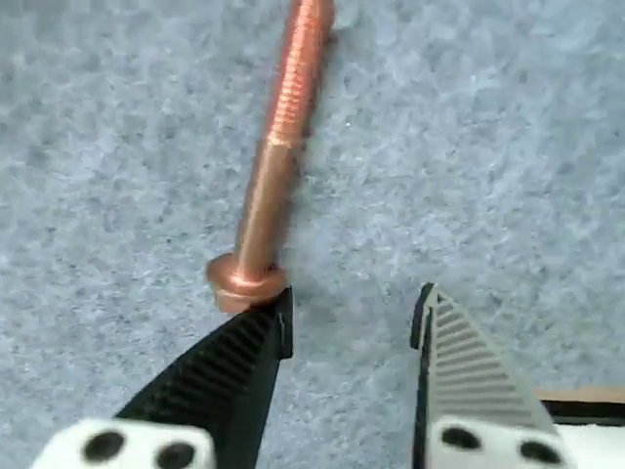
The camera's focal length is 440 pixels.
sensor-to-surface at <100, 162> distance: 10.0 cm
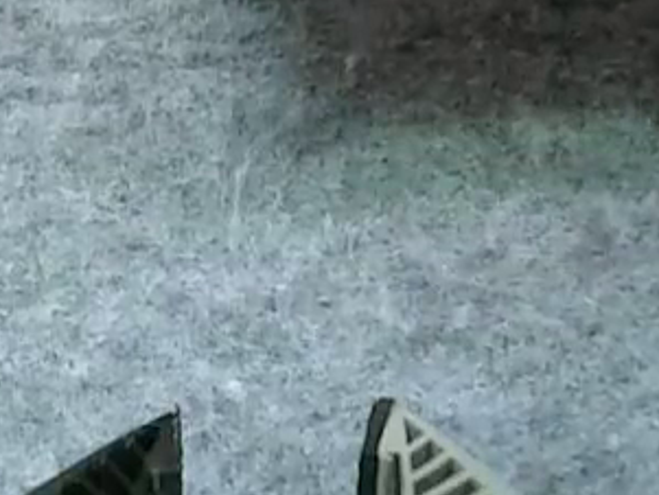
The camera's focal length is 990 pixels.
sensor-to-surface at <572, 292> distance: 15.2 cm
